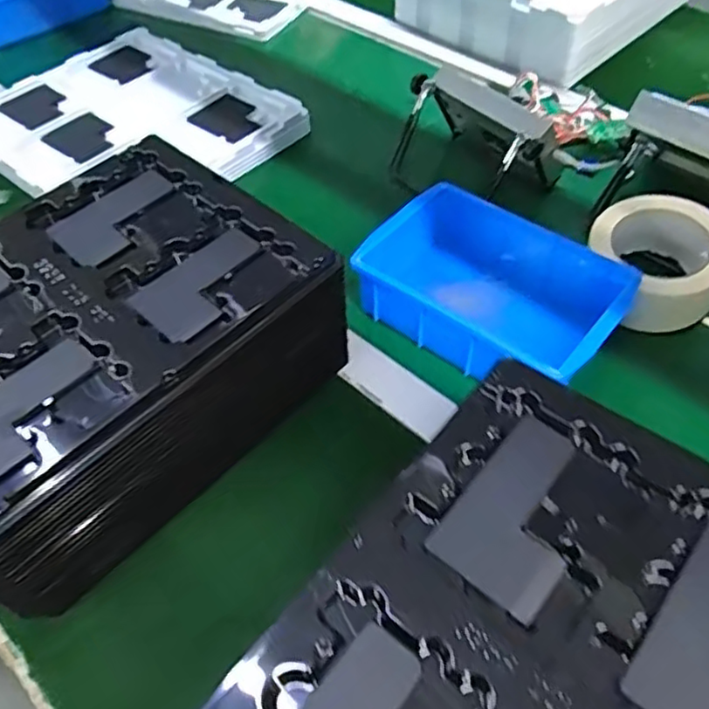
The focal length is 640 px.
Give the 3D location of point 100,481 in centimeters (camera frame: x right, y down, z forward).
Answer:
(-15.1, 7.6, 38.3)

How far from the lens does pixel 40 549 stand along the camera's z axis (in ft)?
1.23

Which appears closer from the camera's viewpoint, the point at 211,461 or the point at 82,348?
the point at 82,348

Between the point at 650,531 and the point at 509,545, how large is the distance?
68mm

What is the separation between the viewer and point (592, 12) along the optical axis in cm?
72.5

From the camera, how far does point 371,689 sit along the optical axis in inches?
10.88

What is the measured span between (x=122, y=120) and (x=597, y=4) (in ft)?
1.84

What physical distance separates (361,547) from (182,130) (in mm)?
577

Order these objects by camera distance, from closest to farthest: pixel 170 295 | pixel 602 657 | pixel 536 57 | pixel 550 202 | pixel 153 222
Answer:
pixel 602 657 → pixel 170 295 → pixel 153 222 → pixel 550 202 → pixel 536 57

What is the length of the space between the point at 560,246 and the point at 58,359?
405 millimetres

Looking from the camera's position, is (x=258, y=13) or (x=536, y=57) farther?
(x=258, y=13)

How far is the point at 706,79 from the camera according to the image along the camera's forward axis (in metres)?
0.78

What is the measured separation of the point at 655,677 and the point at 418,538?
0.12 meters

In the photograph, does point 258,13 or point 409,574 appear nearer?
point 409,574

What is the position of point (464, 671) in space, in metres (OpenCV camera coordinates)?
(0.048, 0.137, 0.277)

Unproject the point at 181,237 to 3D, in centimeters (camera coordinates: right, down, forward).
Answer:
(-12.3, -8.3, 45.6)

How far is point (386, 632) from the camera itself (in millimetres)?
290

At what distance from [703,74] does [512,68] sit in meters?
0.23

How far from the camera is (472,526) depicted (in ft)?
1.04

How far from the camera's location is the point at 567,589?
298mm

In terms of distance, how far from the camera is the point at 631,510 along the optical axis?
1.042 feet

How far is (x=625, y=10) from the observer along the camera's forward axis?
30.42 inches

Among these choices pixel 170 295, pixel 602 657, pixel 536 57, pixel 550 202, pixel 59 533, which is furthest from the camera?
pixel 536 57
